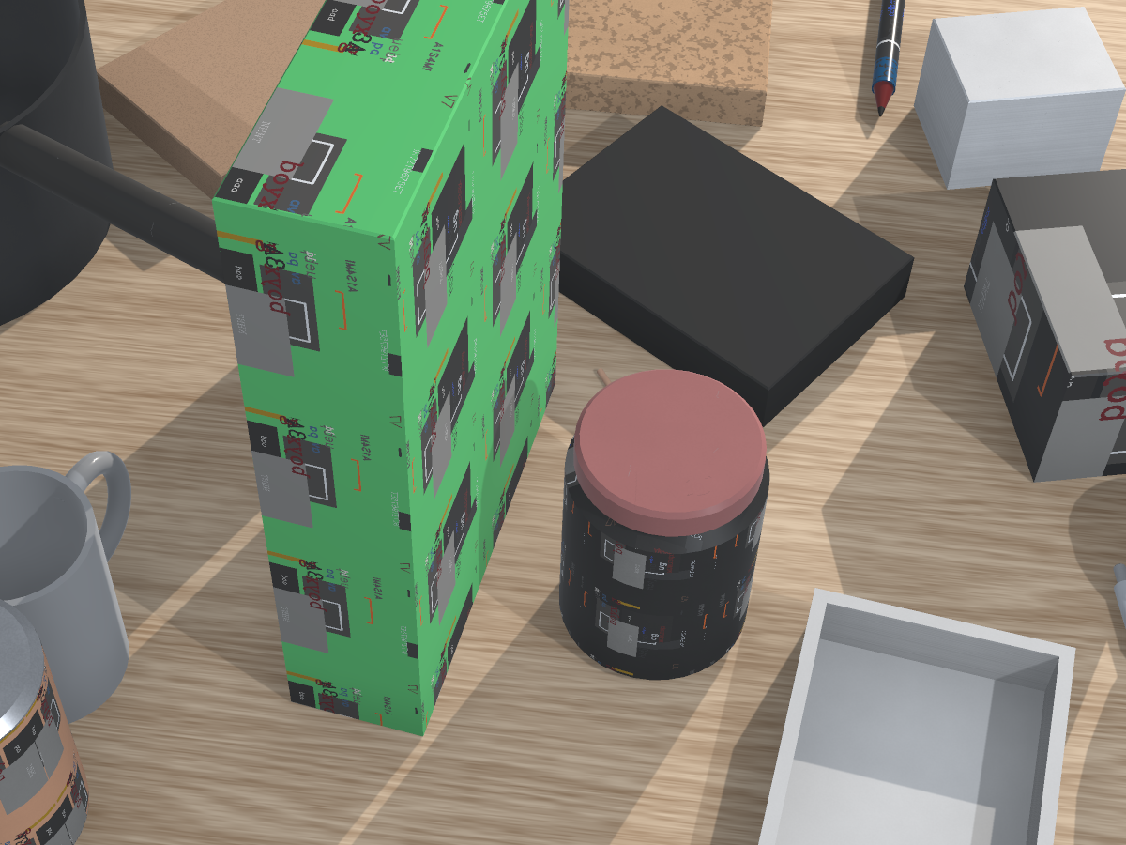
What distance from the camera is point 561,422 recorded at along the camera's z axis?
92.2cm

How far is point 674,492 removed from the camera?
748 millimetres

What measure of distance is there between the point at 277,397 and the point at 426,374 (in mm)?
51

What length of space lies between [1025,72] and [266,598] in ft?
1.548

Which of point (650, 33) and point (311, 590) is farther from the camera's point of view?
point (650, 33)

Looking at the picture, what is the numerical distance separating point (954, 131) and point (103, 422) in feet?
1.497

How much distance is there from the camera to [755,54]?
1.056m

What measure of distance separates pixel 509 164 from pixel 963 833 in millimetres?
327

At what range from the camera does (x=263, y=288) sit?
2.027 ft

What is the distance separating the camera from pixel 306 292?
0.613m

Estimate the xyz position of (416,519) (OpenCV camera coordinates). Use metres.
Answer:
(-0.053, 0.035, 0.702)

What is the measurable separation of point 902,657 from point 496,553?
0.185m

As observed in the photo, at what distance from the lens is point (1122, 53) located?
110.5 centimetres

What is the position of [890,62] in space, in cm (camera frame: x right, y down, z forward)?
(18.2, -20.0, 107.5)

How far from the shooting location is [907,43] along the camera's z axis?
3.626 ft

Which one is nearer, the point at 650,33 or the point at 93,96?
the point at 93,96

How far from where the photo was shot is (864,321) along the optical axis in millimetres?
952

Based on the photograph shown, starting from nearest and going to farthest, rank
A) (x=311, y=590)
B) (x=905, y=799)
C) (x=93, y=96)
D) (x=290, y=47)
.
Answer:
(x=311, y=590)
(x=905, y=799)
(x=93, y=96)
(x=290, y=47)

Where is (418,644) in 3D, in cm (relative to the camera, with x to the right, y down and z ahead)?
(-5.7, 8.7, 75.7)

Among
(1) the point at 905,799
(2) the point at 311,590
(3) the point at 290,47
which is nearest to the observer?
(2) the point at 311,590

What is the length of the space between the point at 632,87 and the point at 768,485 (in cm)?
34.2

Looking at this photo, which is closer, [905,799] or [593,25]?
[905,799]

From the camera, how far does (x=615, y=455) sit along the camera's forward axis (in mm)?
759
